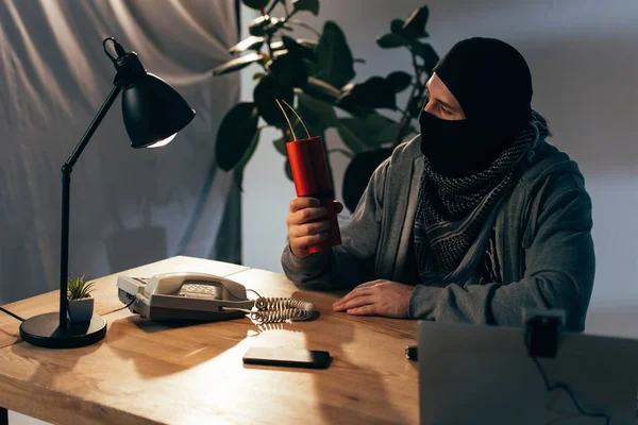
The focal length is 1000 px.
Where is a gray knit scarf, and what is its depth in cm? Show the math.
Location: (466, 203)
Endpoints: (417, 265), (542, 118)
Size in pixels = √((542 - 417)² + (265 - 118)²) = 193 px
Actual size ≈ 38.1 cm
Depth = focal length · actual size / size in pixels = 1000 · 38.1 / 193 = 197.4 cm
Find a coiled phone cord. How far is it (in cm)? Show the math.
Location: (278, 309)
Endpoints: (222, 307), (314, 310)
Size in pixels = √((314 - 222)² + (310 - 307)²) = 92 px
Actual size ≈ 16.7 cm
Depth = focal length · actual size / size in pixels = 1000 · 16.7 / 92 = 181.5 cm
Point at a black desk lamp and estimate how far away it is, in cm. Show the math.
Location: (144, 131)
Endpoints: (50, 347), (148, 73)
Size in pixels = √((148 - 50)² + (347 - 73)²) = 291 px
Actual size ≈ 48.3 cm
Depth = focal length · actual size / size in pixels = 1000 · 48.3 / 291 = 166.0 cm
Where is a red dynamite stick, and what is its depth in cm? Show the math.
Location: (315, 184)
Endpoints: (302, 140), (333, 245)
Size in pixels = √((333 - 302)² + (245 - 140)²) = 109 px
Actual size ≈ 19.2 cm
Depth = focal length · actual size / size in pixels = 1000 · 19.2 / 109 = 176.1 cm
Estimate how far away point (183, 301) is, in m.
1.742
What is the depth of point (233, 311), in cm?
179.6
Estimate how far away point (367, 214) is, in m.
2.130
